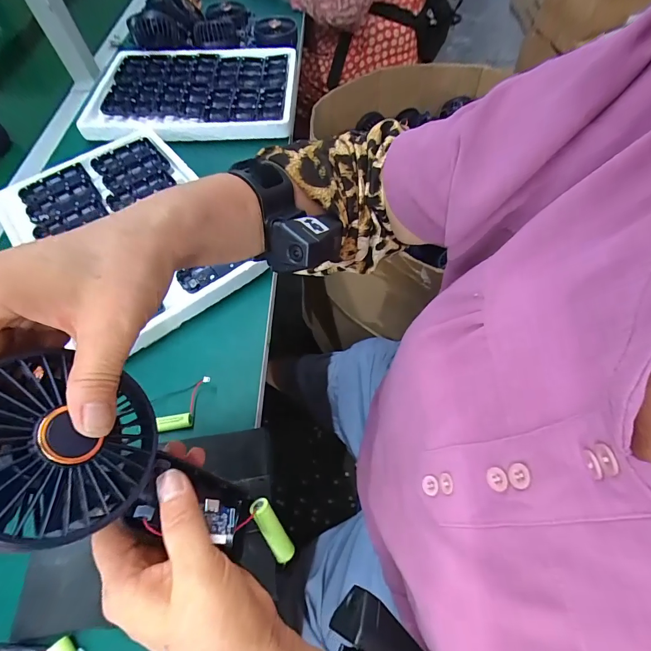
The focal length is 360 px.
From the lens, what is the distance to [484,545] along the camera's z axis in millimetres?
192

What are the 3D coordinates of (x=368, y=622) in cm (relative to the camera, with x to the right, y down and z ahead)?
(2.7, 18.7, 22.4)

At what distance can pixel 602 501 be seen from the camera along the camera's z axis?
153mm

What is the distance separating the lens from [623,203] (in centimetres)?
17.0

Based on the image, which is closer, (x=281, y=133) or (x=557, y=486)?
(x=557, y=486)

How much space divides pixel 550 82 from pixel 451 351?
162 mm

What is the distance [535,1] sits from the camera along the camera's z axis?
6.150ft

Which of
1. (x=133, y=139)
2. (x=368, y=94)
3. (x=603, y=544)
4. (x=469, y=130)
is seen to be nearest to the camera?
(x=603, y=544)

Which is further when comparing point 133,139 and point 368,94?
point 368,94

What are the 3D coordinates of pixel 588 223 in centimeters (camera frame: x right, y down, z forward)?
(13.4, -5.2, 18.2)

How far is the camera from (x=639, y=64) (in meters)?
0.161

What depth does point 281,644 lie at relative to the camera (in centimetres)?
19.1

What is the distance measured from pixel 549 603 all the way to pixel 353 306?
577 mm

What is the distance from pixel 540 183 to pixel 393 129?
0.151m

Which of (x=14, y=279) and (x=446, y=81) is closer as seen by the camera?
(x=14, y=279)

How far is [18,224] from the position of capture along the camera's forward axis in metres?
0.469

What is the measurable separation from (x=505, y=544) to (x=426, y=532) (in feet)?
0.182

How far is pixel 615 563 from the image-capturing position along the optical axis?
0.475ft

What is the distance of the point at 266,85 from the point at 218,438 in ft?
1.926

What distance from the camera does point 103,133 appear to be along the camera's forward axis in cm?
55.6

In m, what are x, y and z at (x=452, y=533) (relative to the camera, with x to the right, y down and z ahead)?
(0.075, 0.123, 0.211)

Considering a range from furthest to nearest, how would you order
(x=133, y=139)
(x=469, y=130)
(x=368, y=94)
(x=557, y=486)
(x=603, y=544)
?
(x=368, y=94) → (x=133, y=139) → (x=469, y=130) → (x=557, y=486) → (x=603, y=544)

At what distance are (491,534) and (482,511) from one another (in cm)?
1.2
